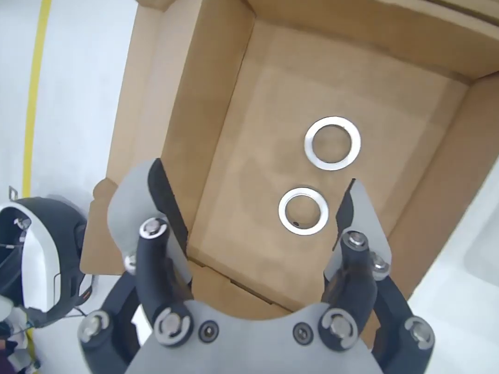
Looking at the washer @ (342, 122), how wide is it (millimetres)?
About 49 mm.
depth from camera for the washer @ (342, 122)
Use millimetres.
About 197 mm.
